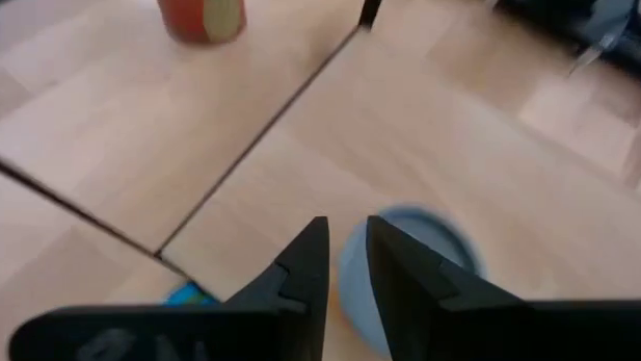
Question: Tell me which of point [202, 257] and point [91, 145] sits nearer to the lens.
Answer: Point [202, 257].

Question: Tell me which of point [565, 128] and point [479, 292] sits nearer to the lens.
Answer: Point [479, 292].

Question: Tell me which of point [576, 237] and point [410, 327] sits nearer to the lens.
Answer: Point [410, 327].

